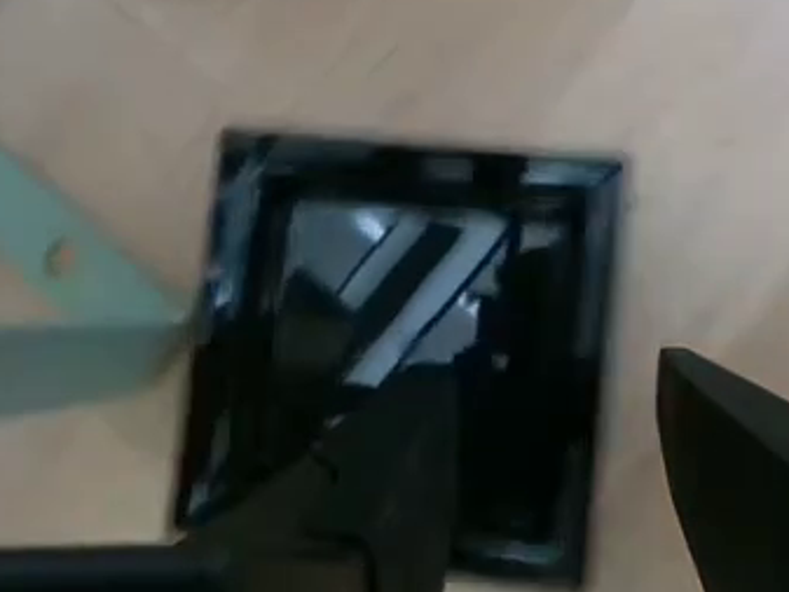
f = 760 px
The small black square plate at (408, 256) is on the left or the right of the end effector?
Left

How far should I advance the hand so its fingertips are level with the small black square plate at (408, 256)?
1.7cm

